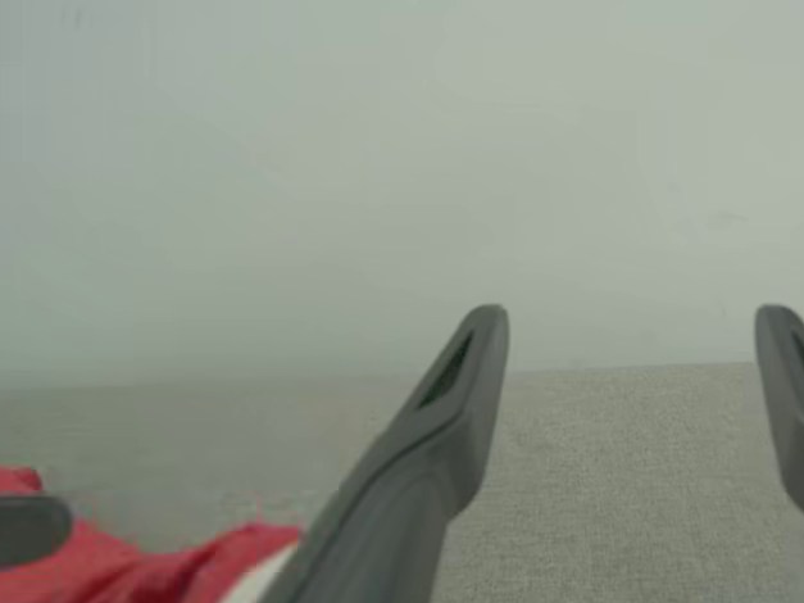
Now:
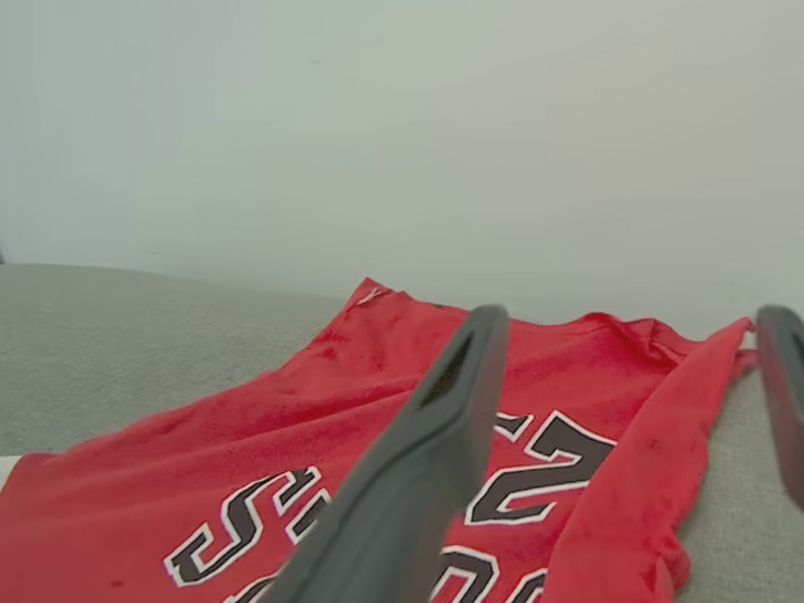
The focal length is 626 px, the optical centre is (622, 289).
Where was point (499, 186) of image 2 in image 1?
[215, 236]
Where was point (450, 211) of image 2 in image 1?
[165, 268]
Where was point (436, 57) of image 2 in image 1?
[119, 110]
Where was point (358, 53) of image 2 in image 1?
[27, 113]
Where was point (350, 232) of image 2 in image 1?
[53, 308]
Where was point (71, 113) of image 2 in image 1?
out of view
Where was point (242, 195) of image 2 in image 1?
out of view
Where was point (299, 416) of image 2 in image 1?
out of view
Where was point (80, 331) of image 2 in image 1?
out of view
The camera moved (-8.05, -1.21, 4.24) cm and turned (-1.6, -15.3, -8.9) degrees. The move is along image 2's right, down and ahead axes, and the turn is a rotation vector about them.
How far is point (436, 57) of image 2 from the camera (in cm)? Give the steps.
Same point in image 1: (119, 110)
Lens distortion: too large to triangulate
Estimated depth: about 56.6 cm
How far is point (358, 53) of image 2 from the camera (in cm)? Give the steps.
Same point in image 1: (27, 113)
Lens distortion: too large to triangulate
Estimated depth: about 58.0 cm
